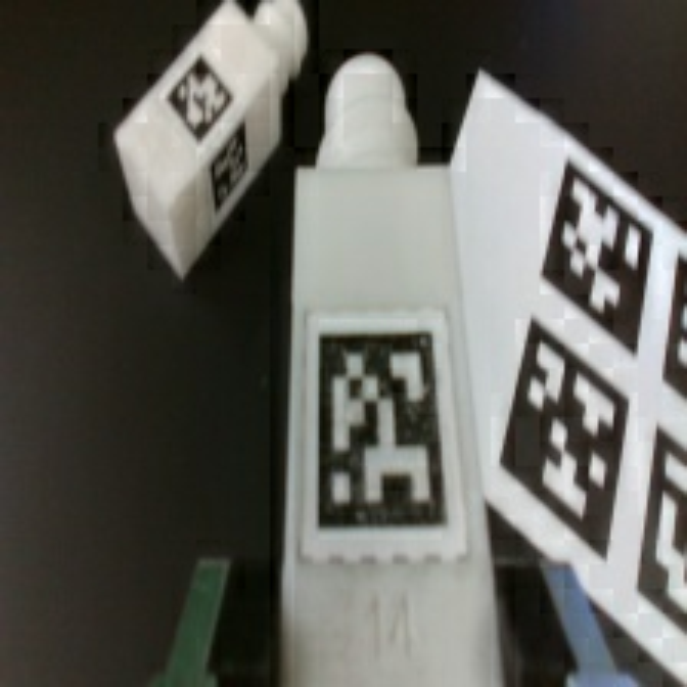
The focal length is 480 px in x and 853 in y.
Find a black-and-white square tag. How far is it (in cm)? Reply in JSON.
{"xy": [565, 424], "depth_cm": 21.3}
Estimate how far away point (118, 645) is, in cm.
17.0
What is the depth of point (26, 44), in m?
0.23
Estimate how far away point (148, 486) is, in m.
0.19
